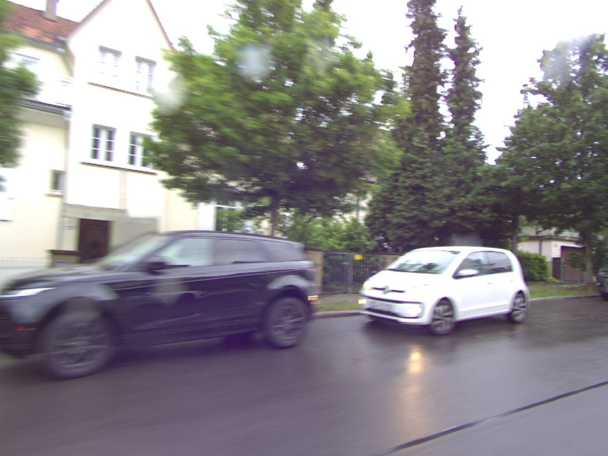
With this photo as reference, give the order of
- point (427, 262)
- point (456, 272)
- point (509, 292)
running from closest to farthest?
point (456, 272) < point (509, 292) < point (427, 262)

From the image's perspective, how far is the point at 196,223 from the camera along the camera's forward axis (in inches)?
549

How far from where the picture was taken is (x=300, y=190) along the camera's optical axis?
10167 mm

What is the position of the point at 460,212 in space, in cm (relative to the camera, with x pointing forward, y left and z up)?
(1504, -583, 55)

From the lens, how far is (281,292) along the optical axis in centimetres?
571

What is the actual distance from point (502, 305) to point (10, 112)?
9681 millimetres

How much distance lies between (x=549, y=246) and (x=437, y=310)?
18748 millimetres

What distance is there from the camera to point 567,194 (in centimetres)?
1368

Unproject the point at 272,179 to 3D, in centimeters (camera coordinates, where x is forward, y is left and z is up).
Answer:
(851, 70, 101)

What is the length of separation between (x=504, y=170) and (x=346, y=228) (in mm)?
6344

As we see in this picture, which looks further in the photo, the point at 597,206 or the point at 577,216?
the point at 577,216

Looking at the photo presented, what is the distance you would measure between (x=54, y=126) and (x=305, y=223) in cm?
882

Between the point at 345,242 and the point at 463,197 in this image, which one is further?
the point at 345,242

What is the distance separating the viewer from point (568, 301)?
10.7 meters

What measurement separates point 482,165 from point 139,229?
12.3 meters

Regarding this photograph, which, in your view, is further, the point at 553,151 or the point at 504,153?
the point at 504,153

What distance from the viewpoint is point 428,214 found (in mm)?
15442

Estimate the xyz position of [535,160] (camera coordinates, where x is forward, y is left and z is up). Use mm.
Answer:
(13365, -7587, 2143)

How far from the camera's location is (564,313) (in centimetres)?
882

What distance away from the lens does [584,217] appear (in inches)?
541

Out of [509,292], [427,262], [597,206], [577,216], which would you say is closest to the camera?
[509,292]

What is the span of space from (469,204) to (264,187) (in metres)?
9.69

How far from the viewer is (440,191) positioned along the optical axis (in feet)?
49.0
